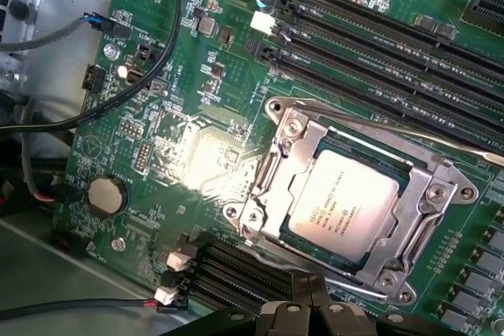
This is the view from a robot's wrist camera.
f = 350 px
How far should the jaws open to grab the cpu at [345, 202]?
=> 0.039 m
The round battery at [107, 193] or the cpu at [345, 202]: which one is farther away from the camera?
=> the round battery
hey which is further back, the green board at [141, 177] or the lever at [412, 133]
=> the green board
